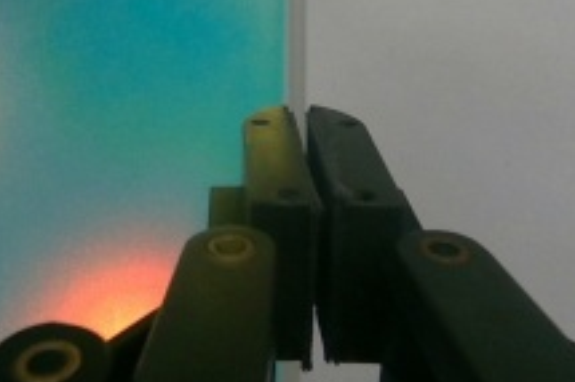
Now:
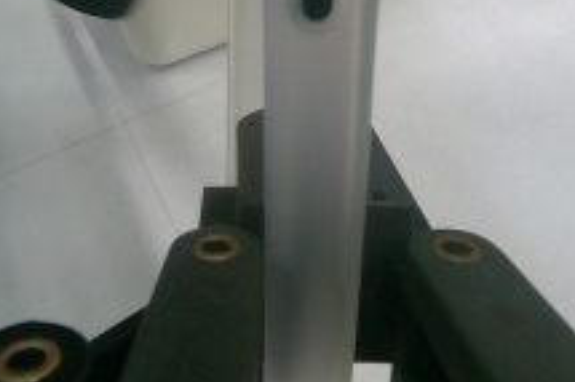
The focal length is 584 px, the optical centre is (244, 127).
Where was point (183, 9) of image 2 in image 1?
out of view
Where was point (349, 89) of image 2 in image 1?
moved
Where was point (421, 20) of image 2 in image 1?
out of view
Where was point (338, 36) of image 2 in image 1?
moved
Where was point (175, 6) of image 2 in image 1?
out of view
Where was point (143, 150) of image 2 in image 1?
out of view
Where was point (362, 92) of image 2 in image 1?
moved
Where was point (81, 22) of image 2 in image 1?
out of view
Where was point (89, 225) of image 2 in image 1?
out of view
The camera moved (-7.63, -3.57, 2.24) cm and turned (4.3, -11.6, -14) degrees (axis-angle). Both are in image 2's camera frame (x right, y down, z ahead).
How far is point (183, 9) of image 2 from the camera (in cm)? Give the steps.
Match in image 1: out of view, so can't triangulate
Depth: about 29.4 cm
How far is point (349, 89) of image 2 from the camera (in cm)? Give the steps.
Match in image 1: it moved, so can't triangulate
Depth: about 6.6 cm
